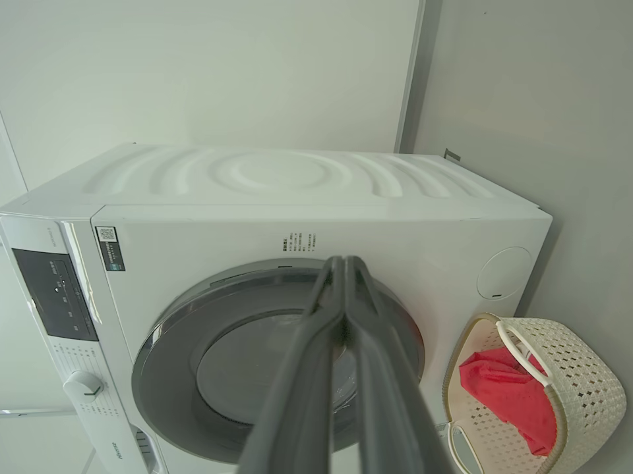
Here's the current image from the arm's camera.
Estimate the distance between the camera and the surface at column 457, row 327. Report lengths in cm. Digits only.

51.9

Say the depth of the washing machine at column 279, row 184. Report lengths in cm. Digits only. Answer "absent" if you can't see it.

53.9

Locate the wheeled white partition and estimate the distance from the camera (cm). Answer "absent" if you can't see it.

absent

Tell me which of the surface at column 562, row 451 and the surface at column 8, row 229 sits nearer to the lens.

surface at column 562, row 451

